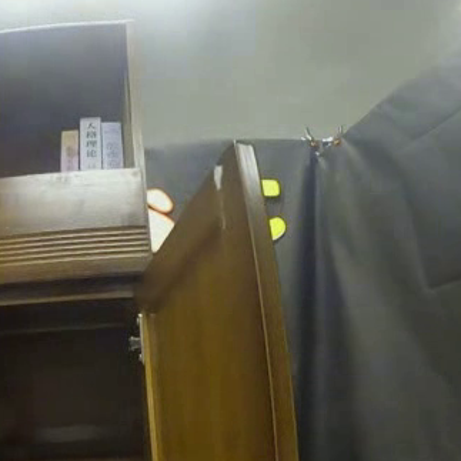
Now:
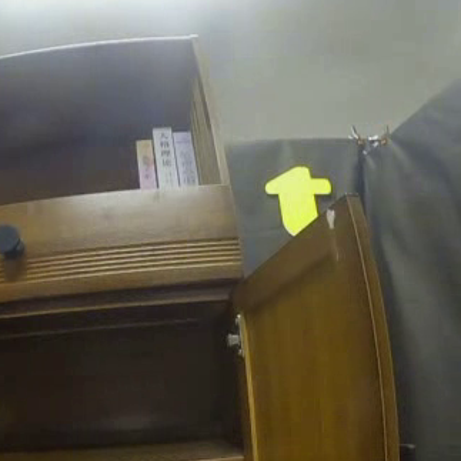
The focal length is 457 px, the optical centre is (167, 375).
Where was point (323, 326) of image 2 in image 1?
[212, 316]
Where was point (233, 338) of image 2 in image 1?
[134, 341]
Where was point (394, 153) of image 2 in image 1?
[346, 152]
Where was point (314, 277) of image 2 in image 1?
[204, 257]
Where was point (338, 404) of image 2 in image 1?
[228, 418]
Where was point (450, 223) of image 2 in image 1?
[403, 224]
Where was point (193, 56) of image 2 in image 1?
[124, 41]
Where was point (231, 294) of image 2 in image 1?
[136, 290]
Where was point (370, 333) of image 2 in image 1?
[257, 318]
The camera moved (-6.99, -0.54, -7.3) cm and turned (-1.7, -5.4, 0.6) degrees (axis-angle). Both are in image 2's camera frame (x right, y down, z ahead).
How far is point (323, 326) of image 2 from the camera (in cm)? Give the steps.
Same point in image 1: (212, 316)
Lens distortion: too large to triangulate
Estimated depth ≈ 34.1 cm
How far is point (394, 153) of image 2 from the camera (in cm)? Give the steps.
Same point in image 1: (346, 152)
Lens distortion: too large to triangulate
Estimated depth ≈ 107.6 cm
